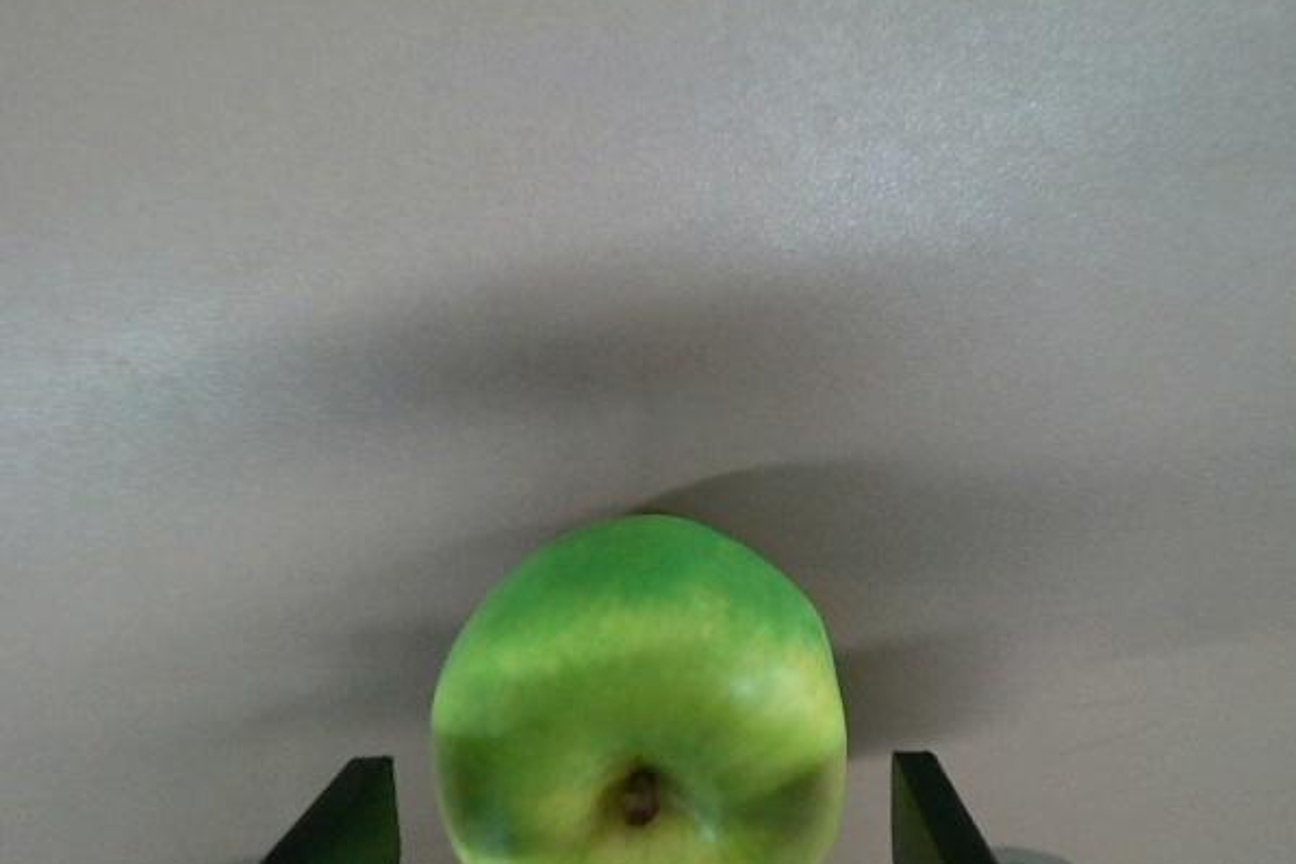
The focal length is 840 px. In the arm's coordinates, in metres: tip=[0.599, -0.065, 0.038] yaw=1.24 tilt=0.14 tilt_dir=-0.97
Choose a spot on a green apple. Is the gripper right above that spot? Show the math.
Green apple: at (639, 710)
Spot straight below the gripper: (644, 769)
Offset right in the picture ≈ 0.002 m
Offset up in the picture ≈ 0.024 m
Picture right, in the arm's axes = (cos(yaw), sin(yaw)) = (cos(1.24), sin(1.24)) = (0.325, 0.946)
Picture up, in the arm's axes = (-sin(yaw), cos(yaw)) = (-0.946, 0.325)
Move = offset right × picture right + offset up × picture up = 0.002 × (0.325, 0.946) + 0.024 × (-0.946, 0.325) = (-0.022, 0.010) m
Goal = tip + move = (0.599, -0.065) + (-0.022, 0.010) = (0.577, -0.055) m
Distance to move = √((-0.022)² + 0.010²) = 0.024 m
Lined up (within 0.02 m)? 0.024 ≥ 0.02, so no
